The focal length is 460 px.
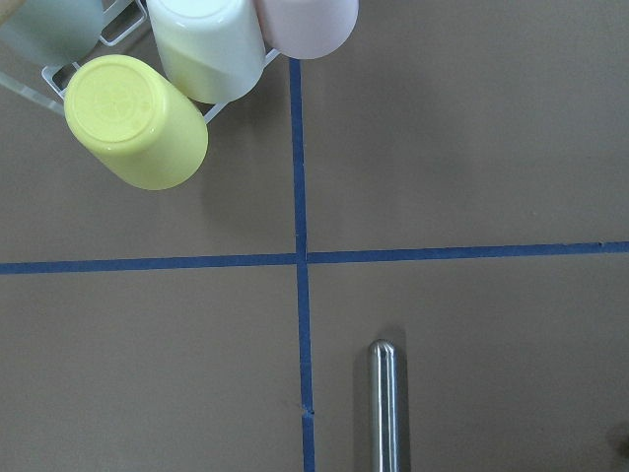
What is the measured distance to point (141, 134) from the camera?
9.94 inches

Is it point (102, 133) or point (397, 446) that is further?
point (397, 446)

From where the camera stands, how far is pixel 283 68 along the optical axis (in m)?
0.408

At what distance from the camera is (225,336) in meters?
0.404

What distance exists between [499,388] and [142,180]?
1.113ft

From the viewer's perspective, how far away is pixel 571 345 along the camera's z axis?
15.83 inches

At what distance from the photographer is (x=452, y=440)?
0.401 meters

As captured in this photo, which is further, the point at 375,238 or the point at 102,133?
the point at 375,238

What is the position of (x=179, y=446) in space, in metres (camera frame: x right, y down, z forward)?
(-0.119, 0.186, 0.403)

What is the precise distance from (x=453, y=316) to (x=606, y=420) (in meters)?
0.164

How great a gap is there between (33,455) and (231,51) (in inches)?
15.23

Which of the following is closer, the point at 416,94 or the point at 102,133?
the point at 102,133

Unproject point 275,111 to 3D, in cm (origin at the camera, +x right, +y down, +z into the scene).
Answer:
(-3.5, -11.0, 40.8)

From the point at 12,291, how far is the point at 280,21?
330mm

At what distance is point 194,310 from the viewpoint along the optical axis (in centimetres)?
40.5

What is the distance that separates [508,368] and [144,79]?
0.364 meters

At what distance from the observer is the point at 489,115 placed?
1.333ft

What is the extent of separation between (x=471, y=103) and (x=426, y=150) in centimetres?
5.8

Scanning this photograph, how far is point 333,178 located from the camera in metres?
0.406

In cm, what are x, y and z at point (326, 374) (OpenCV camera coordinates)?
(1.1, 12.2, 40.3)

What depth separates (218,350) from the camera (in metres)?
0.404
